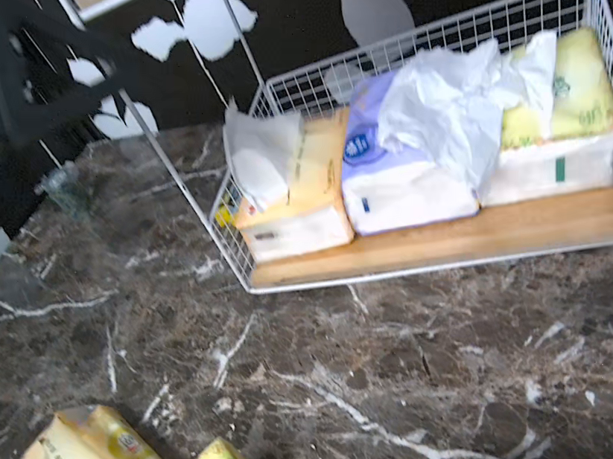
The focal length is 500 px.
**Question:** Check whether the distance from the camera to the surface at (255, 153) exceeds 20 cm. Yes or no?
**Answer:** Yes

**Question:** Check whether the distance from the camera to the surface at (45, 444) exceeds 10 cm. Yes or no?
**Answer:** Yes

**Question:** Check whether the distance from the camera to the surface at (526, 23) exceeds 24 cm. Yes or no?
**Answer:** Yes

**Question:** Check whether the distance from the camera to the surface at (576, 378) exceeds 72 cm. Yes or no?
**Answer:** No

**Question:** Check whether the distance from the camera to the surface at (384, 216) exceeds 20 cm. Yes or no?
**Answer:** Yes

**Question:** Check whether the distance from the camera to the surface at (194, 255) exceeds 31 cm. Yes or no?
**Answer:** Yes

